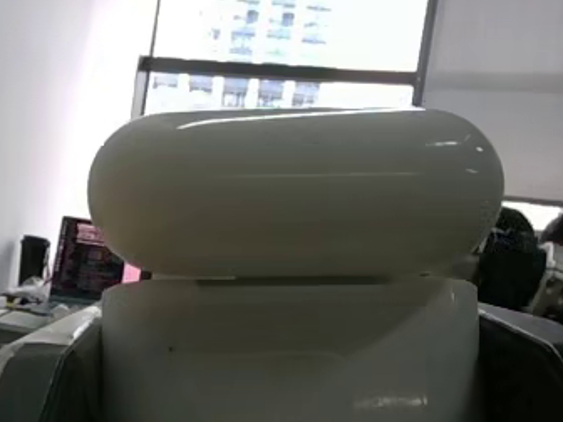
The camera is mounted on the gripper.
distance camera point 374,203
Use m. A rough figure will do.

0.08

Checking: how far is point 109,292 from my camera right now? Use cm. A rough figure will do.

9

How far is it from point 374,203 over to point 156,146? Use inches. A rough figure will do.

1

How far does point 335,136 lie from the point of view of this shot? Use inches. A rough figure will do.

3

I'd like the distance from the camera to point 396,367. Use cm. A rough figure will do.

8

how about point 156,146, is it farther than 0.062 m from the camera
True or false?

True.

